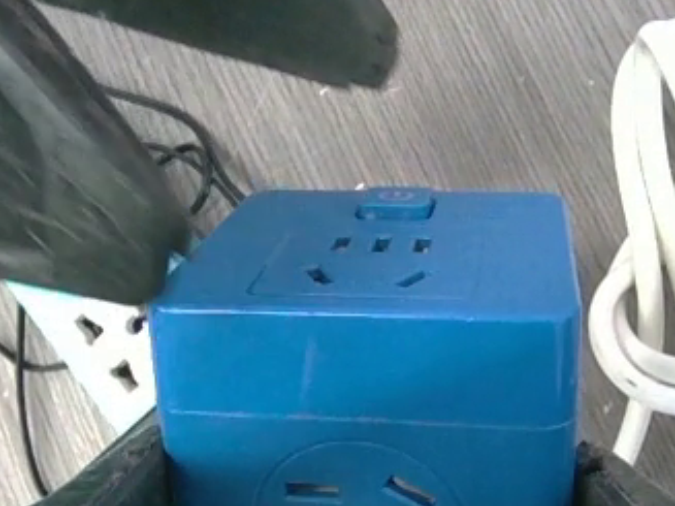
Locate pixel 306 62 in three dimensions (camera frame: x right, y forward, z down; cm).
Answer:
(-0.6, 17.6, -3.6)

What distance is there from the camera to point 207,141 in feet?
1.008

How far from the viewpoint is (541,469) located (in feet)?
0.374

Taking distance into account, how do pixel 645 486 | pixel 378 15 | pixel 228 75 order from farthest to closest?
pixel 228 75, pixel 378 15, pixel 645 486

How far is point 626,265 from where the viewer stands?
24.3 cm

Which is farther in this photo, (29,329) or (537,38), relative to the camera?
(29,329)

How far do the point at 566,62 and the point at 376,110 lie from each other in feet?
0.200

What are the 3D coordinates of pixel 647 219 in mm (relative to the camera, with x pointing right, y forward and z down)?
(84, 239, -9)

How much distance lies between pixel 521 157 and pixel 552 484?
175 mm

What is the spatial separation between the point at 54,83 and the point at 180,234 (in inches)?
0.73

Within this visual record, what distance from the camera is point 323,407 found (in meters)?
0.118

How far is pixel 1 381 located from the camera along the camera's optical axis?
0.322 meters

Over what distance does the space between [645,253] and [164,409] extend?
0.518 ft

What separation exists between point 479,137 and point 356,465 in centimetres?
18.0

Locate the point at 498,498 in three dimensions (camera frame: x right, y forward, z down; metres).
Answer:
(0.022, 0.116, 0.033)

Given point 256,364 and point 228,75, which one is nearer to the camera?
point 256,364

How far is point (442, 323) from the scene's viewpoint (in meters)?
0.112

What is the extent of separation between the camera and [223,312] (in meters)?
0.117

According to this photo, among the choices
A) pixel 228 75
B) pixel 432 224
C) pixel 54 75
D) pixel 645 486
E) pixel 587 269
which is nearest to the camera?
pixel 54 75

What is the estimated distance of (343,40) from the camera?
0.563 ft

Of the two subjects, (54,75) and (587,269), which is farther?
(587,269)

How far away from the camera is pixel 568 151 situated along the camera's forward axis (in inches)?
10.73

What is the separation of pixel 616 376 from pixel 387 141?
0.360ft
